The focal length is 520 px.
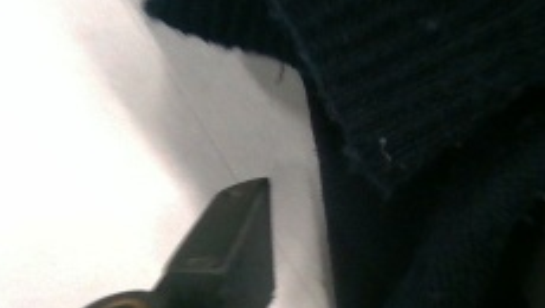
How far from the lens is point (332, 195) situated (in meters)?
0.125

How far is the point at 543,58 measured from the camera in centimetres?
9.1

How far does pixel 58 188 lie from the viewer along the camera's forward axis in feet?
0.459

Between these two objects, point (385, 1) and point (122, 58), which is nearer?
point (385, 1)

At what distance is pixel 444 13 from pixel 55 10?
0.120 meters

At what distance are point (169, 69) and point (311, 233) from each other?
6.2 cm

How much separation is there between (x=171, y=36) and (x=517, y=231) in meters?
0.113

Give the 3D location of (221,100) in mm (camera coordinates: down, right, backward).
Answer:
(-15, -14, -150)

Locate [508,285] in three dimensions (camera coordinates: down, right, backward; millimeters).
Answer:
(25, 44, -90)

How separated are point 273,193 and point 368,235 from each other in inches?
1.24

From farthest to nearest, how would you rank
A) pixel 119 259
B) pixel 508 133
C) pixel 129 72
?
pixel 129 72 > pixel 119 259 > pixel 508 133

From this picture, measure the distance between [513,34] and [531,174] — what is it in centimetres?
2.6

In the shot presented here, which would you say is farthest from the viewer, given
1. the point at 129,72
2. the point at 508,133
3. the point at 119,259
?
the point at 129,72

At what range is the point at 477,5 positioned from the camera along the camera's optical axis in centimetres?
8.9

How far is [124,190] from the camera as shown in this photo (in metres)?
0.139

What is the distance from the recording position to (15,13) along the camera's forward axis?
16.3 cm

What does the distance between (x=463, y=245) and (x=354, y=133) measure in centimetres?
2.9

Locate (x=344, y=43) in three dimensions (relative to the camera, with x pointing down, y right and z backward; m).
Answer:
(-0.020, 0.013, -0.093)

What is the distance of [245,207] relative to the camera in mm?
91

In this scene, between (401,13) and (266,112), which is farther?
(266,112)

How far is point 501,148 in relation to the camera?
3.48 inches

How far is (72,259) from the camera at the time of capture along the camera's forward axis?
0.132 m

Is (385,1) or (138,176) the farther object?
(138,176)
